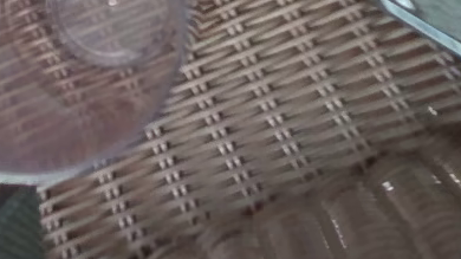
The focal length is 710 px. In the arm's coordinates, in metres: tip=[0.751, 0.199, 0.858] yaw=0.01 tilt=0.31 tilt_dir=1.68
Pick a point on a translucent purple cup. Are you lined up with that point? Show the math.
Translucent purple cup: pixel (26, 20)
Spot straight below the gripper: (251, 81)
Offset right in the picture ≈ -0.077 m
Offset up in the picture ≈ 0.023 m
Picture right, in the arm's axes = (cos(yaw), sin(yaw)) = (cos(0.01), sin(0.01)) = (1.000, 0.010)
Picture up, in the arm's axes = (-sin(yaw), cos(yaw)) = (-0.010, 1.000)
Move = offset right * picture right + offset up * picture up = -0.077 * (1.000, 0.010) + 0.023 * (-0.010, 1.000) = (-0.077, 0.022) m
Goal = tip + move = (0.751, 0.199) + (-0.077, 0.022) = (0.674, 0.221) m
Distance to move = sqrt((-0.077)^2 + 0.022^2) = 0.080 m
Lined up (within 0.02 m)? 0.080 >= 0.02, so no
